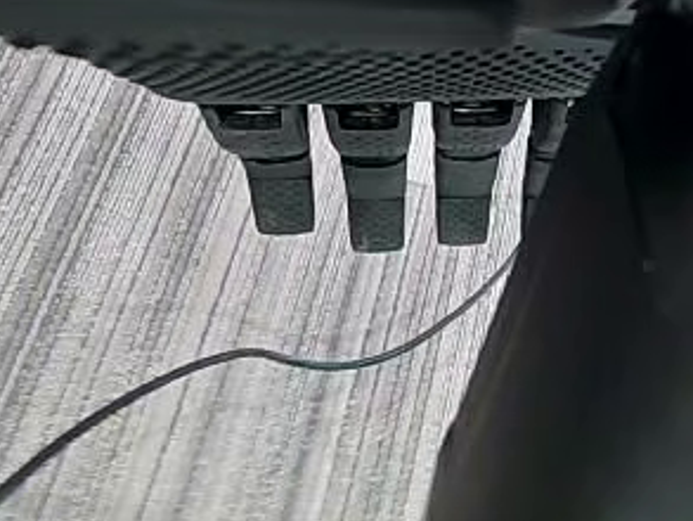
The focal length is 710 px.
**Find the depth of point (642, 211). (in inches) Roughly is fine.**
3 in or so.

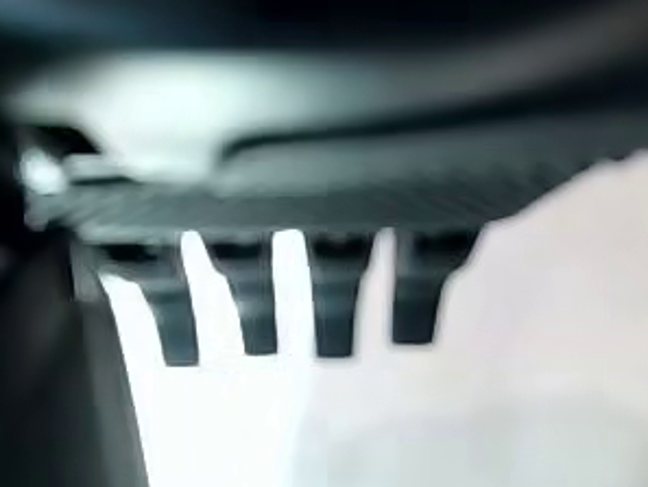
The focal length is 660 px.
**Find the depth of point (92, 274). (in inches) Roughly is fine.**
3 in or so.

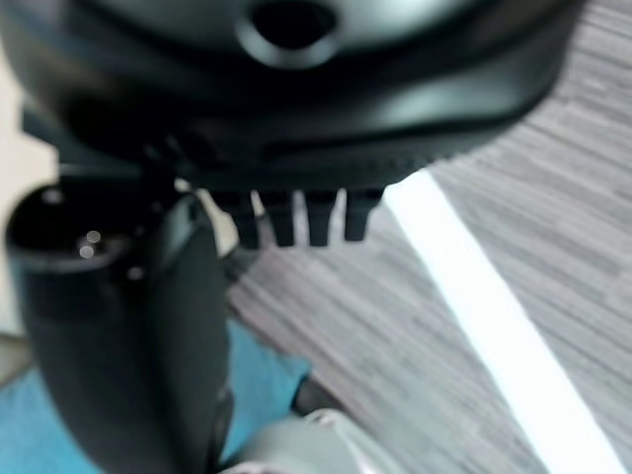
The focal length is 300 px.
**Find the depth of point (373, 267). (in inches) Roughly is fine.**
25 in or so.

